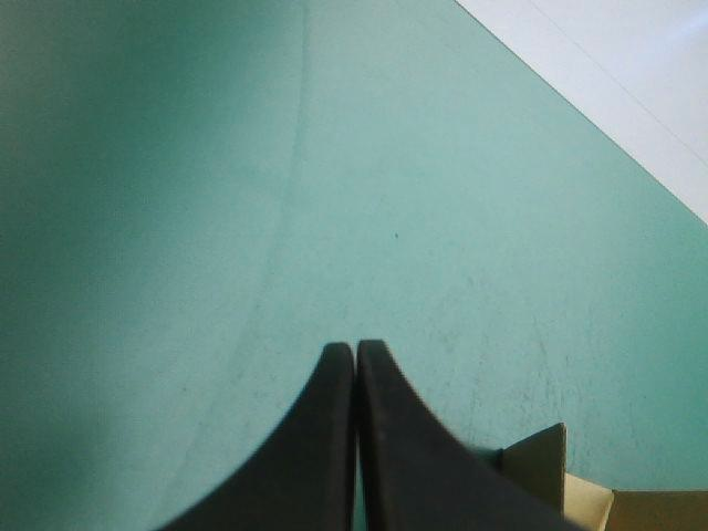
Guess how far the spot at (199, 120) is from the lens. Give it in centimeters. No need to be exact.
32 centimetres

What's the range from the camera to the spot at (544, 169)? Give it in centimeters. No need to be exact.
48 centimetres

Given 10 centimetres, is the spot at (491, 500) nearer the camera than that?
yes

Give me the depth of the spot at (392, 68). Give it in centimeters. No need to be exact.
42 centimetres

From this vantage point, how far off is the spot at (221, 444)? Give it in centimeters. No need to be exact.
26 centimetres

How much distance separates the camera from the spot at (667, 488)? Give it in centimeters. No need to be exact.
43 centimetres

